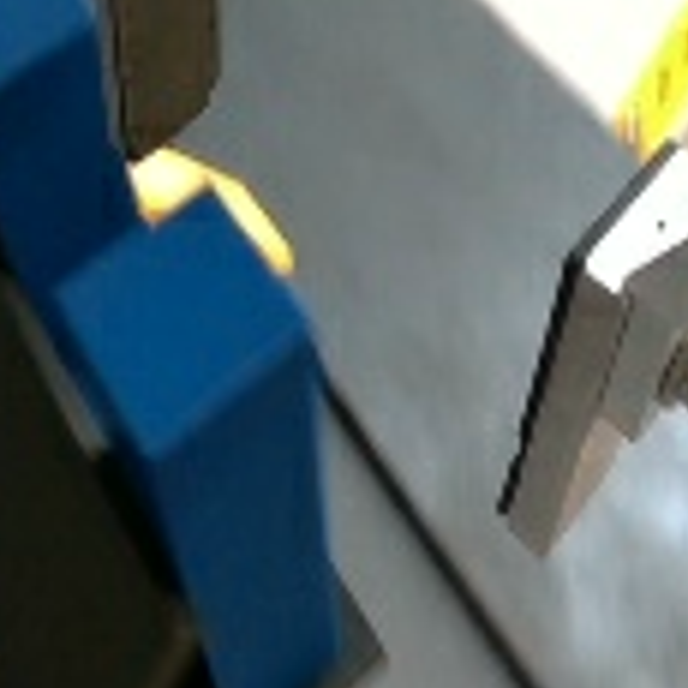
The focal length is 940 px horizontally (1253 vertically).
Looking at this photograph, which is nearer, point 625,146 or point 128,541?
point 128,541

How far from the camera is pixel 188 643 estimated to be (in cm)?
15.8

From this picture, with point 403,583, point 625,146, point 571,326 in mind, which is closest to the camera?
point 571,326

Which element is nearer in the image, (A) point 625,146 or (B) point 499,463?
(B) point 499,463

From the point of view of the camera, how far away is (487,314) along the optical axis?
44.3cm

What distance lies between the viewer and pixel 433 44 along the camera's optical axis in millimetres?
529

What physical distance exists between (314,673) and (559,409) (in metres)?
0.120

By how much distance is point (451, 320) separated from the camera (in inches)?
17.39

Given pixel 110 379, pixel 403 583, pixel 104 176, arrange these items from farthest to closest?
pixel 403 583
pixel 104 176
pixel 110 379

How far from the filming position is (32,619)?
17.4 centimetres

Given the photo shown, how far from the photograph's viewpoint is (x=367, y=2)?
54.6cm

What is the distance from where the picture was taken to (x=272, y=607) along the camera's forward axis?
185mm

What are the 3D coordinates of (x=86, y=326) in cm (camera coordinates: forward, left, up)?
(14.5, 4.0, 0.2)

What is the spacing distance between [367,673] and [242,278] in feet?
0.339

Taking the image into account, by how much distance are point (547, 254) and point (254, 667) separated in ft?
0.988

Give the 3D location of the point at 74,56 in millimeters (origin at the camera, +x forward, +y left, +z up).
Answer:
(179, 51, 41)

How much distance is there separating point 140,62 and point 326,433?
25.9cm

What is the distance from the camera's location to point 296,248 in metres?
0.463

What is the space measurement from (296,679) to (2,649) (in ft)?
0.222

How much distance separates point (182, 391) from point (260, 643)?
6.5 cm

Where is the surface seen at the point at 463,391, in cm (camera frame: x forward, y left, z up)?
(42.3, -5.3, -1.7)

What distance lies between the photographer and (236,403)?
0.141m

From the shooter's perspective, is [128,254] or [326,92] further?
[326,92]
